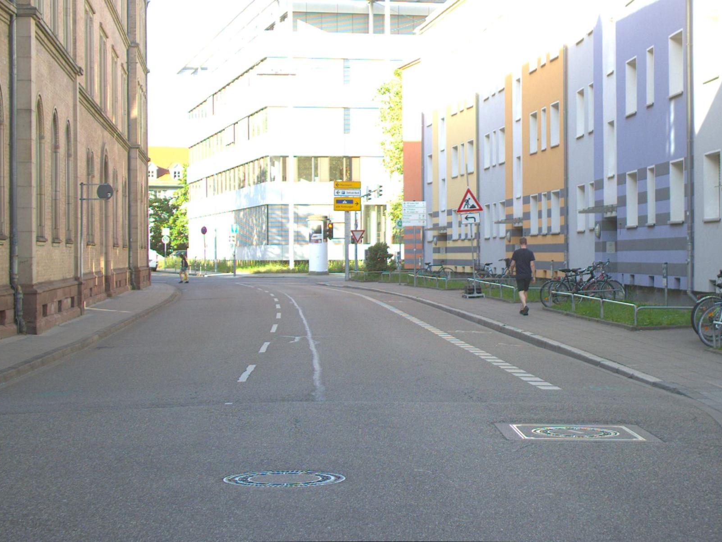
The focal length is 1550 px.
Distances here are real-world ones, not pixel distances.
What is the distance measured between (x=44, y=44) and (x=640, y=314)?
1270 cm

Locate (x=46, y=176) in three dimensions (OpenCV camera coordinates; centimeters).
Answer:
(-582, -173, 2869)

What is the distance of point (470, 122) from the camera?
223 feet

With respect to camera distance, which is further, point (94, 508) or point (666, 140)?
point (666, 140)

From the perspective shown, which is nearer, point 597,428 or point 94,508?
point 94,508

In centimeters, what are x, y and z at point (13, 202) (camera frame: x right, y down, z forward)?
(-624, -122, 2782)

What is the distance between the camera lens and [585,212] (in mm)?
46552

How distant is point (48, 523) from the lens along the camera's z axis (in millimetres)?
8316

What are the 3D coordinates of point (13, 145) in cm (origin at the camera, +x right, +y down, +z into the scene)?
(-623, -224, 2778)

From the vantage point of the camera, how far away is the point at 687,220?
33914 millimetres

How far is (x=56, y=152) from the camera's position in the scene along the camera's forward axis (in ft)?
102

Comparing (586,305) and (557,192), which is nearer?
(586,305)

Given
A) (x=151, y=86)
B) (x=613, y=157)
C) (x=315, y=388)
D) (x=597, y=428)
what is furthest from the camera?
(x=151, y=86)

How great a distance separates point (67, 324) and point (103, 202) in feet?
49.6

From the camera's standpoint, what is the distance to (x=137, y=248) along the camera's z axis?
60131 mm

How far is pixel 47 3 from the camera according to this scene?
28.9 meters

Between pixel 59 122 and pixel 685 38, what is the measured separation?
1361 centimetres

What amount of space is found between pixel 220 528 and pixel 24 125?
70.0ft

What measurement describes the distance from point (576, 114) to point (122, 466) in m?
38.6

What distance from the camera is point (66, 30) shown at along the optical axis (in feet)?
103

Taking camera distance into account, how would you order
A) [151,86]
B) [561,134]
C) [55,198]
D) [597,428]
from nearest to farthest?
[597,428] → [55,198] → [561,134] → [151,86]

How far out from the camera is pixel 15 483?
9.86 metres

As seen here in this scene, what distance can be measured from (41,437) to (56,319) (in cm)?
1701
